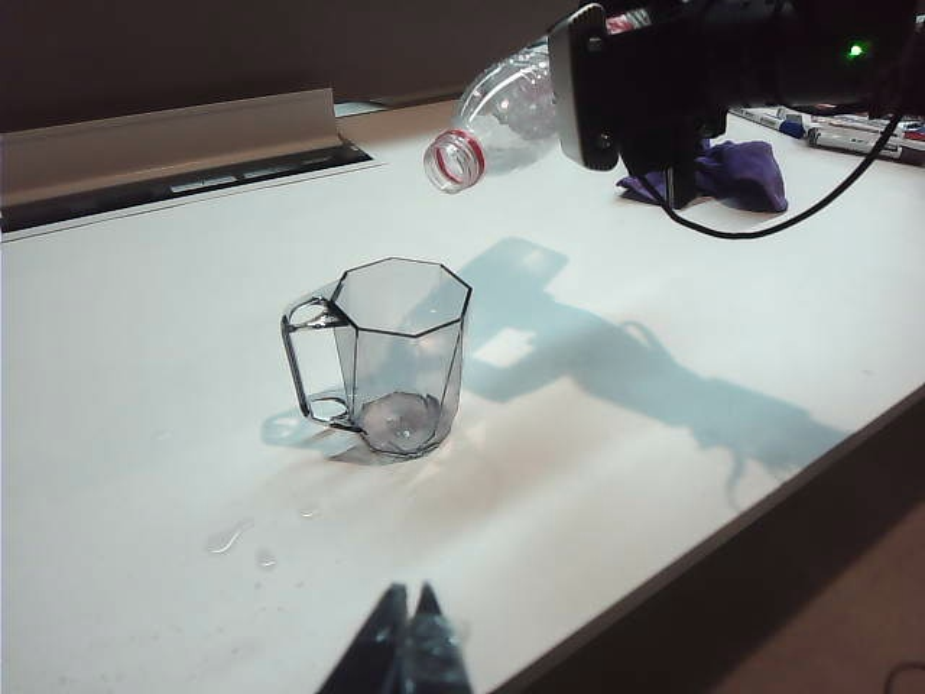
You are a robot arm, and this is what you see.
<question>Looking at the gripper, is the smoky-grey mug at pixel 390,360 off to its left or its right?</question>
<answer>left</answer>
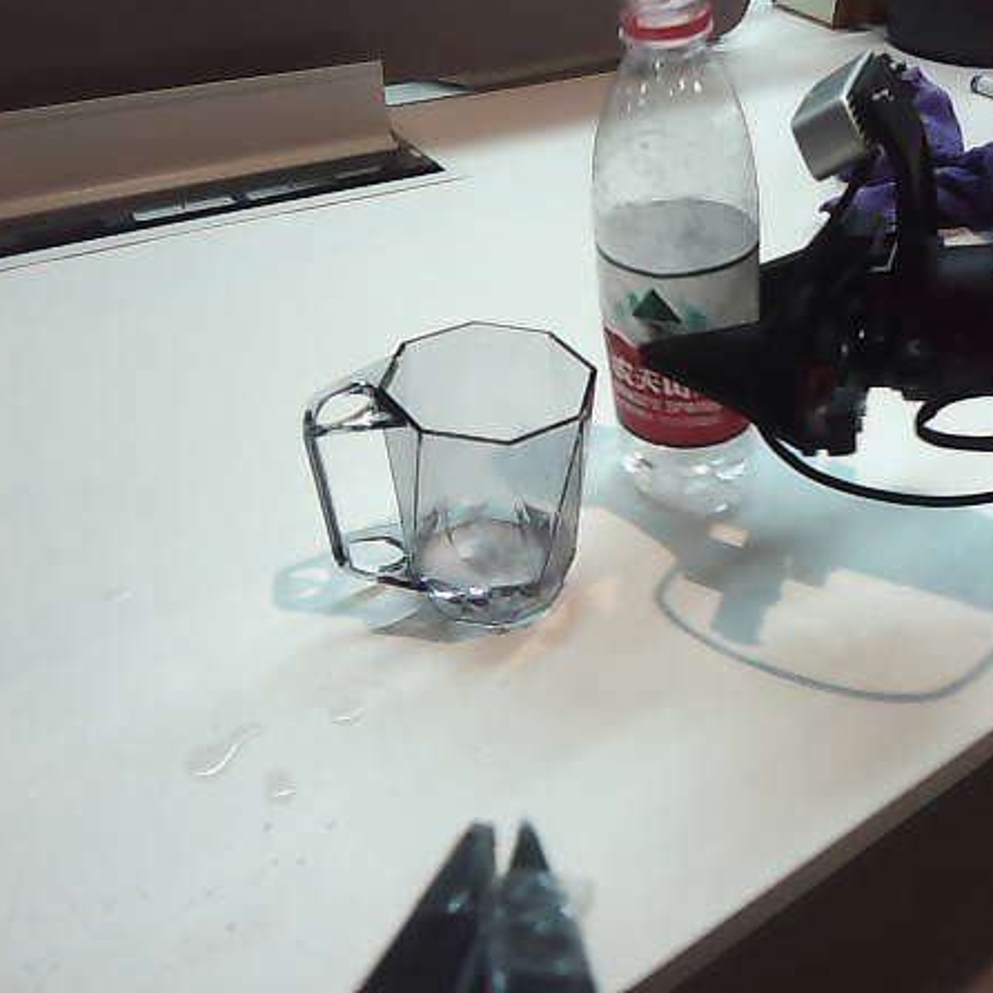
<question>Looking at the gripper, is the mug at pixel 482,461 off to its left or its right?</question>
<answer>left</answer>
